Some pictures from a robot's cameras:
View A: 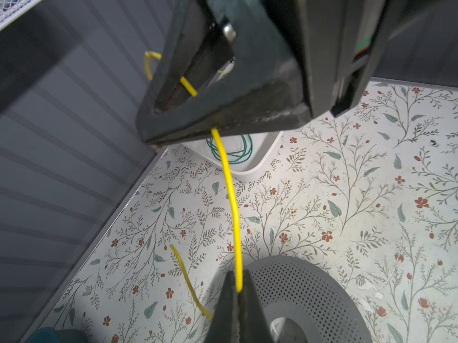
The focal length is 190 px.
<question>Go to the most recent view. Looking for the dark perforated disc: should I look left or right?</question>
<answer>right</answer>
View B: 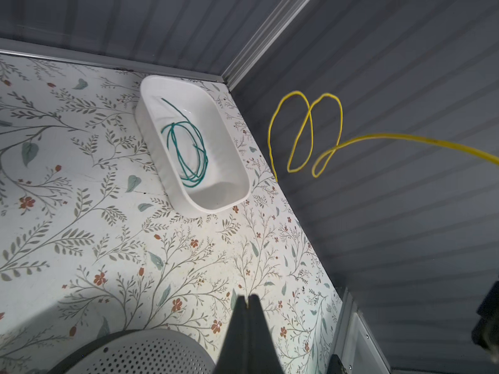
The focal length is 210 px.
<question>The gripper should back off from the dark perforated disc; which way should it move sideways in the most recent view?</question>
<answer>right</answer>
